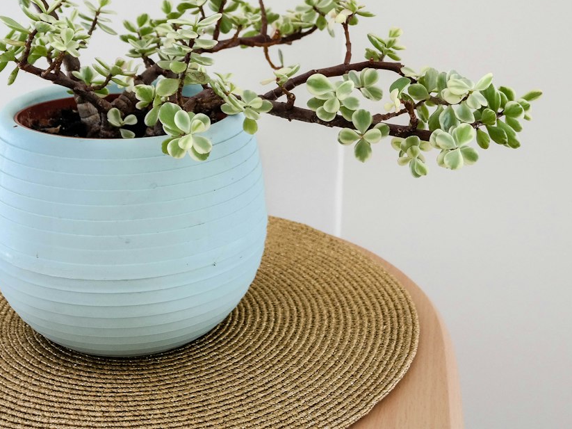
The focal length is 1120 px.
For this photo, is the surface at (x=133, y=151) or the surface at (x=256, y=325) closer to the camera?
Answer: The surface at (x=133, y=151)
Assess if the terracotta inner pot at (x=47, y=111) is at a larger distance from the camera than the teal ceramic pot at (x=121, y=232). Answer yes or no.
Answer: Yes
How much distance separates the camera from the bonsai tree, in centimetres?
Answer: ~59.3 cm
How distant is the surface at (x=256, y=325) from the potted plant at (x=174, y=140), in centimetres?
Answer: ~16.6 cm
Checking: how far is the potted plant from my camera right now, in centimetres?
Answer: ~55.0 cm
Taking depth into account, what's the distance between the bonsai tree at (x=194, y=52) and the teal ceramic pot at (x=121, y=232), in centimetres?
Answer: ~10.1 cm
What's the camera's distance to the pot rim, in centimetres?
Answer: ~57.5 cm
